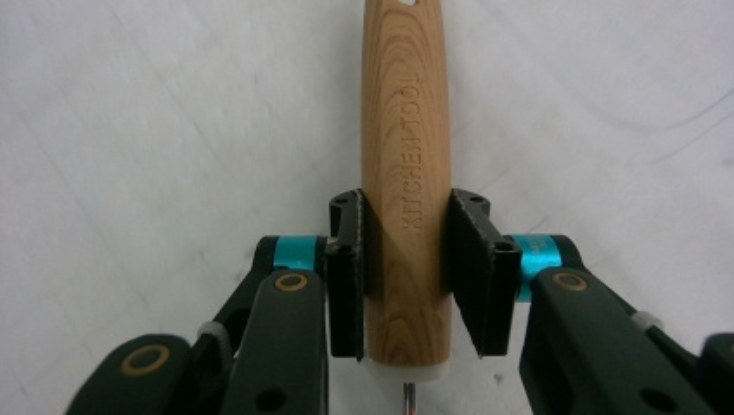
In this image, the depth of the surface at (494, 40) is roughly 12.4 centimetres.
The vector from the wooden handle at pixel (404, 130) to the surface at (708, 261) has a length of 10.4 centimetres.
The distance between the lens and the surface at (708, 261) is 11.2 centimetres.
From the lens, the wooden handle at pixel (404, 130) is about 8.4 centimetres away.
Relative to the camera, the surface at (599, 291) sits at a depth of 6.1 centimetres.
